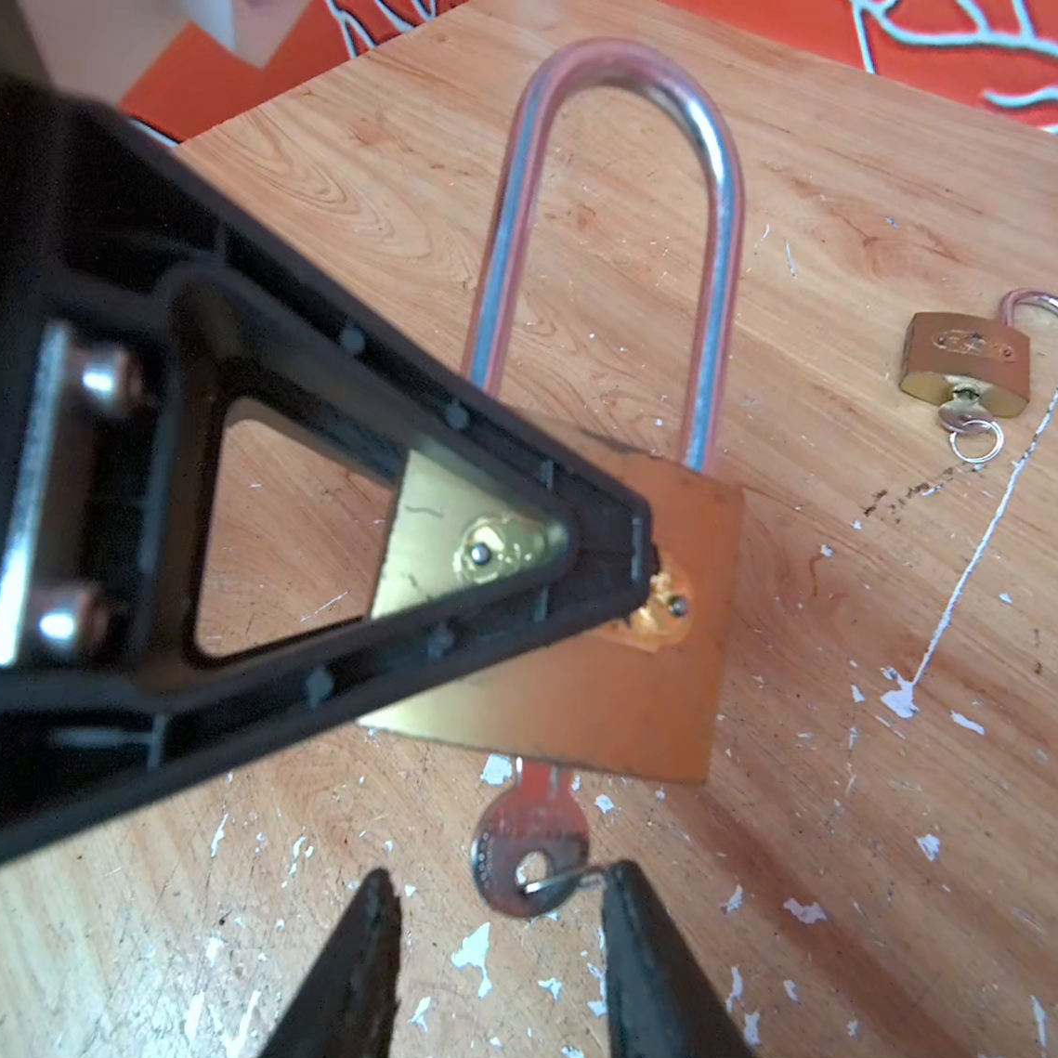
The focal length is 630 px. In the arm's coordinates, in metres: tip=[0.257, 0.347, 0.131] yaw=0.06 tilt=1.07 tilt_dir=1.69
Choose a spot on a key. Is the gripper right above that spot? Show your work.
Key: pixel (521, 842)
Going straight down, the gripper lands at: (537, 946)
Error right in the picture: about 0.004 m
Error up in the picture: about 0.007 m
Picture right, in the arm's axes = (cos(yaw), sin(yaw)) = (cos(0.06), sin(0.06)) = (0.998, 0.060)
Picture up, in the arm's axes = (-sin(yaw), cos(yaw)) = (-0.060, 0.998)
Move = error right * picture right + error up * picture up = 0.004 * (0.998, 0.060) + 0.007 * (-0.060, 0.998) = (0.004, 0.007) m
New position = tip + move = (0.257, 0.347) + (0.004, 0.007) = (0.261, 0.354) m
Distance to move = sqrt(0.004^2 + 0.007^2) = 0.008 m
Lined up (within 0.02 m)? 0.008 < 0.02, so yes
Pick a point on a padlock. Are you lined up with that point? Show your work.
Padlock: pixel (605, 676)
Going straight down, the gripper lands at: (537, 946)
Error right in the picture: about 0.018 m
Error up in the picture: about 0.024 m
Picture right, in the arm's axes = (cos(yaw), sin(yaw)) = (cos(0.06), sin(0.06)) = (0.998, 0.060)
Picture up, in the arm's axes = (-sin(yaw), cos(yaw)) = (-0.060, 0.998)
Move = error right * picture right + error up * picture up = 0.018 * (0.998, 0.060) + 0.024 * (-0.060, 0.998) = (0.017, 0.025) m
New position = tip + move = (0.257, 0.347) + (0.017, 0.025) = (0.274, 0.372) m
Distance to move = sqrt(0.017^2 + 0.025^2) = 0.030 m
Lined up (within 0.02 m)? 0.030 >= 0.02, so no
